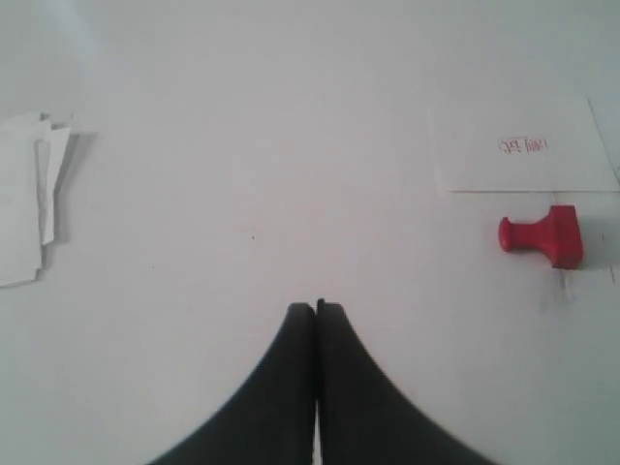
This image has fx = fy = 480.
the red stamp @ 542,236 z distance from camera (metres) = 0.34
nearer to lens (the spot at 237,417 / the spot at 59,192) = spot at 237,417
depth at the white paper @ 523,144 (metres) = 0.41
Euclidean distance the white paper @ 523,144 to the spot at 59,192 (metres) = 0.41
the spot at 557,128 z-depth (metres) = 0.42
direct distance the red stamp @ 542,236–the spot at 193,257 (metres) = 0.26
